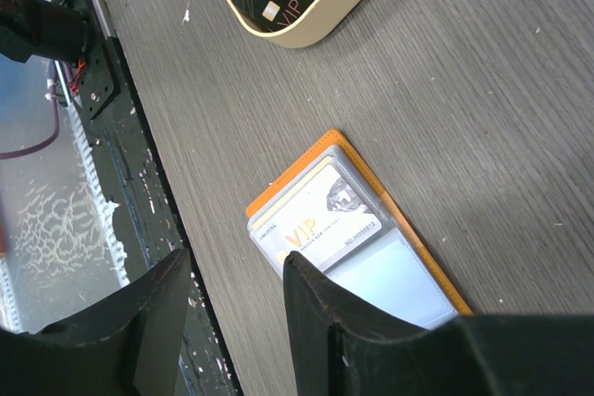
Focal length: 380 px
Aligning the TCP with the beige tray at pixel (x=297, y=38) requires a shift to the right.
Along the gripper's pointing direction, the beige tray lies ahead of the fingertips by 7 inches.
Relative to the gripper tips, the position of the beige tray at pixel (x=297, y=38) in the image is higher.
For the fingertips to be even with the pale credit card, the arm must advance 3 inches.
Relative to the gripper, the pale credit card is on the right.
